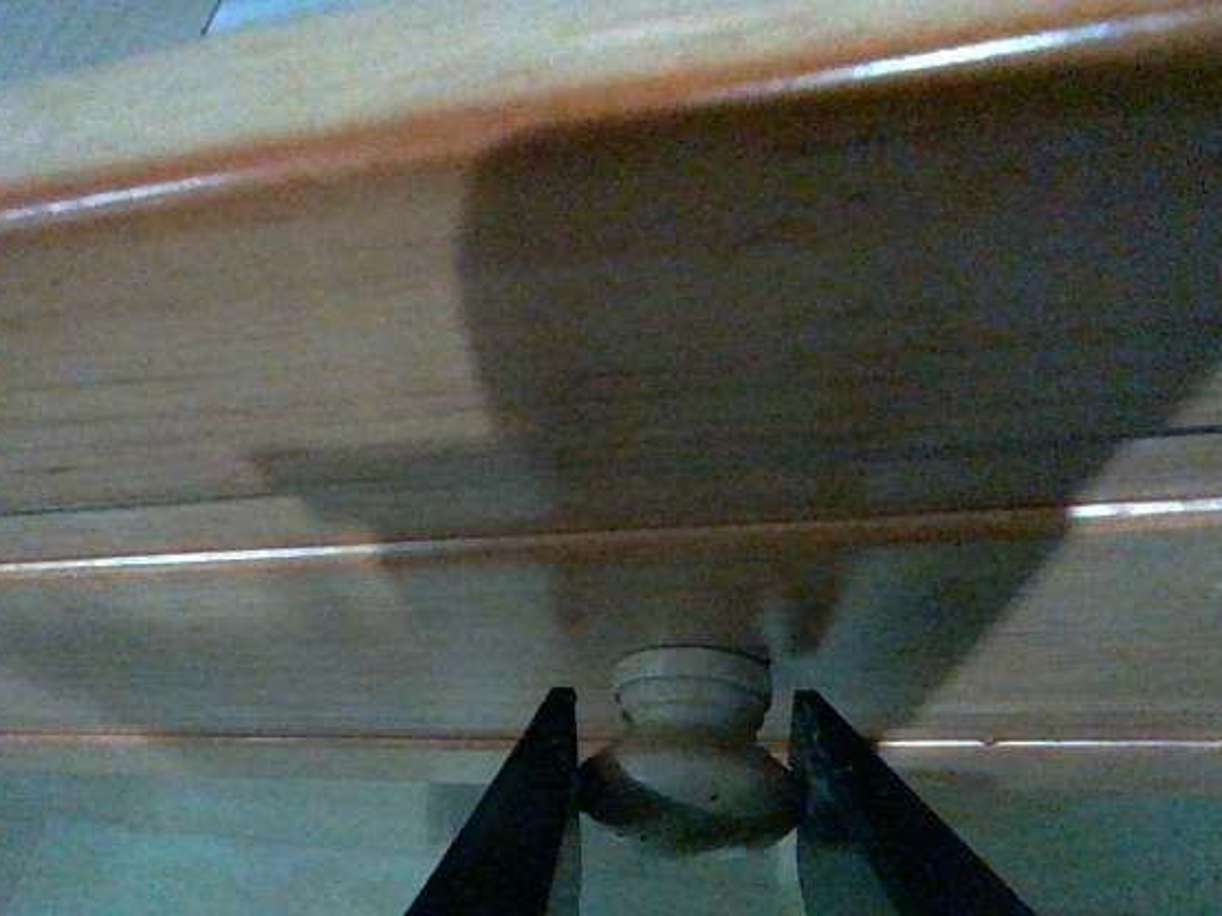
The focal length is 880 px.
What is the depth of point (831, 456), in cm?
6.7
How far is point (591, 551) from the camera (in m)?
0.082
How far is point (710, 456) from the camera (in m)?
0.067
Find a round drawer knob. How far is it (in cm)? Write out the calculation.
Location: (685, 738)
Edge pixels: (688, 646), (688, 853)
Span in the image = 853 - 646 = 207 px
Actual span: about 2.1 cm
Depth = focal length * actual span / span in the image = 880 * 2.1 / 207 = 8.9 cm
